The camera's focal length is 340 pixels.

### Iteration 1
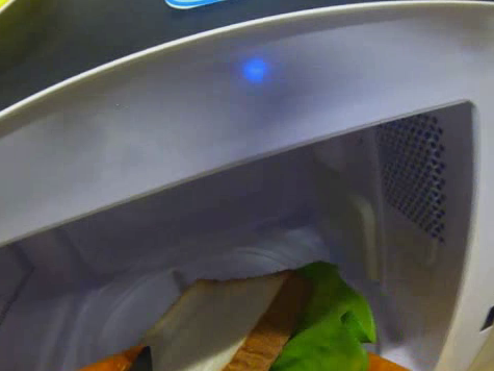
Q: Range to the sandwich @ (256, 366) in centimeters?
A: 10.2
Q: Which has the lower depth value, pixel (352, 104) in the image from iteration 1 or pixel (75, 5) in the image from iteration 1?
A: pixel (352, 104) in the image from iteration 1

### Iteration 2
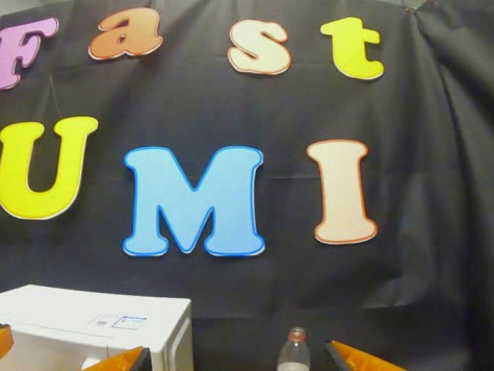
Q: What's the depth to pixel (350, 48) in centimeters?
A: 95.1
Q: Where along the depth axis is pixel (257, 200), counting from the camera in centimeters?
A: 83.0
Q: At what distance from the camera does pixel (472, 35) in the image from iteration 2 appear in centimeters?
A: 70.1
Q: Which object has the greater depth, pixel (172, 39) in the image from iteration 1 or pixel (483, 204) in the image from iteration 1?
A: pixel (172, 39) in the image from iteration 1
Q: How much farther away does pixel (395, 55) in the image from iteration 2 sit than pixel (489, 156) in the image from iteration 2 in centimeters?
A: 26.4
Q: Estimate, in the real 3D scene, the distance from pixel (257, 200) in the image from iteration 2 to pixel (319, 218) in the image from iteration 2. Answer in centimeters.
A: 16.7
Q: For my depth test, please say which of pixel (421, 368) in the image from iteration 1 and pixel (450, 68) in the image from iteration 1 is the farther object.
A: pixel (421, 368) in the image from iteration 1
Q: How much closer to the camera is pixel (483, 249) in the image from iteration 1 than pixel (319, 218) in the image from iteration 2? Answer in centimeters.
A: 72.8
